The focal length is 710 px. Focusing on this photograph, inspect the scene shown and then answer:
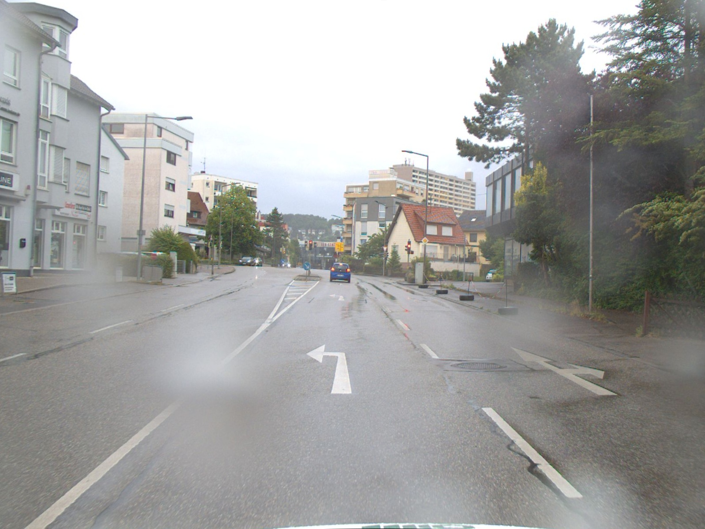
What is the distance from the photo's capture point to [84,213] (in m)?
40.1

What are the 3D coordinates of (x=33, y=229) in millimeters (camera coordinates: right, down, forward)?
(-13464, -1437, 30623)

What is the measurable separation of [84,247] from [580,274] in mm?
27334

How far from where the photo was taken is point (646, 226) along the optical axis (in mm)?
19196

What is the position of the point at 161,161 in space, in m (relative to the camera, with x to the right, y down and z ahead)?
(-20.14, -10.35, 75.75)

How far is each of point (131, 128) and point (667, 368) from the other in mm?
75329

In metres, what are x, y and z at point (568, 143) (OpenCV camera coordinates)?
(6.81, -3.64, 22.14)

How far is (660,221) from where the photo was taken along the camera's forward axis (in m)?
18.6

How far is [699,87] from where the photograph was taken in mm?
20286

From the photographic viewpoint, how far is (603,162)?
21.8m

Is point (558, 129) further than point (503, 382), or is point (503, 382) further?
point (558, 129)

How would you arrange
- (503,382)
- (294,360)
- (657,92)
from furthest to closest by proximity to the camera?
(657,92), (294,360), (503,382)

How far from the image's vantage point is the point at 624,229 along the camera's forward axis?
20.0 metres

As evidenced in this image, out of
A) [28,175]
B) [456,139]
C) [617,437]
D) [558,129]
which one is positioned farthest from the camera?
[456,139]

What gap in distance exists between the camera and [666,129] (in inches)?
724

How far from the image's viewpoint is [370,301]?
26.7m

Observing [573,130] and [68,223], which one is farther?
[68,223]

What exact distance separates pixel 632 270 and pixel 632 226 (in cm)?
271

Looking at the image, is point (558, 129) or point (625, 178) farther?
point (558, 129)

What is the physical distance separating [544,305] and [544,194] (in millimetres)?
7775

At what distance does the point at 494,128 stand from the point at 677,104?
13850 millimetres

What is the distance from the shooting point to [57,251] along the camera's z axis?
38.8 m

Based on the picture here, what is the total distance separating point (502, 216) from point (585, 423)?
1532 inches
